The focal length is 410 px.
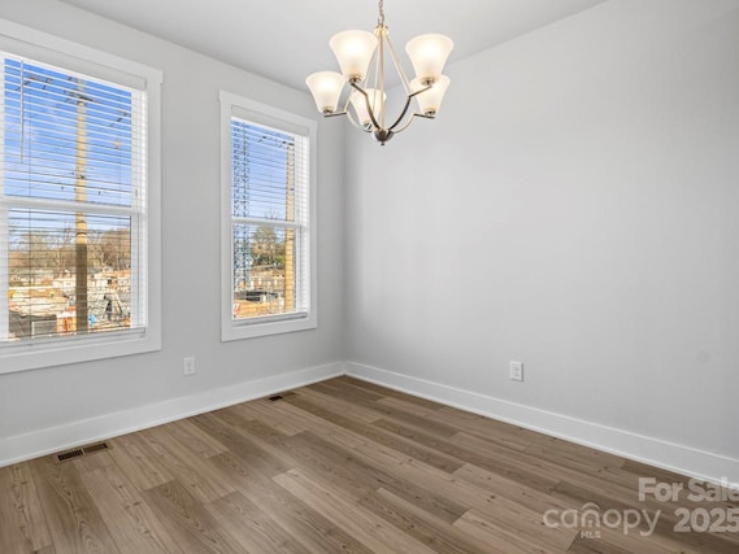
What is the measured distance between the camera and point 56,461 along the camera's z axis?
230cm

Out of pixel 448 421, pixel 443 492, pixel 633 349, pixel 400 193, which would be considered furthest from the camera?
pixel 400 193

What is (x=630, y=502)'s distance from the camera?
200cm

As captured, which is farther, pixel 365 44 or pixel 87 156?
pixel 87 156

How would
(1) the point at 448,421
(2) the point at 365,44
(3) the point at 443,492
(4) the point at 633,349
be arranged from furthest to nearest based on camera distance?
(1) the point at 448,421 → (4) the point at 633,349 → (3) the point at 443,492 → (2) the point at 365,44

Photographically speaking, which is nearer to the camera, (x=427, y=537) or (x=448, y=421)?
(x=427, y=537)

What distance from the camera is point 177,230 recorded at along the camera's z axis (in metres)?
2.97

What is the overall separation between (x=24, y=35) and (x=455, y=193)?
2912 millimetres

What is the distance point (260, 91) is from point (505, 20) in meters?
1.96

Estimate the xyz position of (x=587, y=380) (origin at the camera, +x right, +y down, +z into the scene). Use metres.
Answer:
(1.37, 0.66, 2.63)

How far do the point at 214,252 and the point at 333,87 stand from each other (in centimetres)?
179

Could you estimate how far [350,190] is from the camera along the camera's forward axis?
407 cm

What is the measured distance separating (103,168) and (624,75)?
3.28m

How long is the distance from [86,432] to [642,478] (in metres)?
3.26

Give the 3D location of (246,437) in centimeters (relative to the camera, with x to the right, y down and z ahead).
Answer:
(-81, 105, 264)

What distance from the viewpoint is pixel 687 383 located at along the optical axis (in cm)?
230

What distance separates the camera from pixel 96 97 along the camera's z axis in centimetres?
260

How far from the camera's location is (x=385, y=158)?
374cm

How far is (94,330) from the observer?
103 inches

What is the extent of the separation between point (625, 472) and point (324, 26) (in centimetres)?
326

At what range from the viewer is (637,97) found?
2413mm

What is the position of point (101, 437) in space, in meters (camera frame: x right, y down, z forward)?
(-1.73, 1.04, 2.59)

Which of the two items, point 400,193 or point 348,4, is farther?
point 400,193
